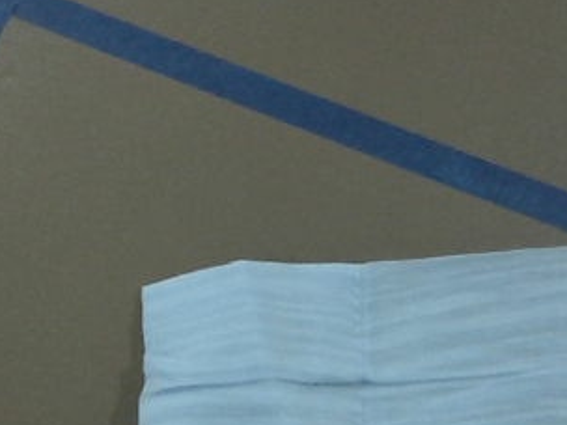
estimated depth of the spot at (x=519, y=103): 0.214 meters
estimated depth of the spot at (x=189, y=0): 0.214 meters
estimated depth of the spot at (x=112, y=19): 0.209 meters
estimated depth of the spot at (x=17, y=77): 0.200 meters
